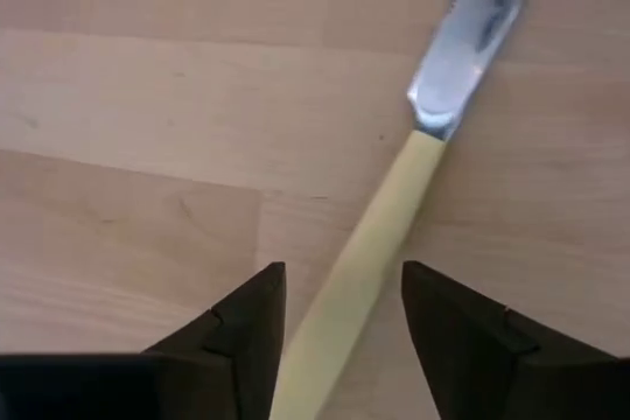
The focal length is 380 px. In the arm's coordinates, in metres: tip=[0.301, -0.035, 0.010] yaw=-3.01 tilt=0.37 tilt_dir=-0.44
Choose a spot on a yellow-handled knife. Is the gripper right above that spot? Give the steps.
Yellow-handled knife: pixel (365, 250)
Where the gripper would land: (348, 269)
Gap right in the image ≈ 0.005 m
Gap up in the image ≈ 0.006 m
Image right, in the arm's axes = (cos(yaw), sin(yaw)) = (cos(-3.01), sin(-3.01)) = (-0.991, -0.131)
Image up, in the arm's axes = (-sin(yaw), cos(yaw)) = (0.131, -0.991)
Move = gap right * image right + gap up * image up = 0.005 * (-0.991, -0.131) + 0.006 * (0.131, -0.991) = (-0.004, -0.007) m
Goal = tip + move = (0.301, -0.035) + (-0.004, -0.007) = (0.297, -0.042) m
Distance to move = sqrt((-0.004)^2 + (-0.007)^2) = 0.008 m
Lined up (within 0.02 m)? 0.008 < 0.02, so yes
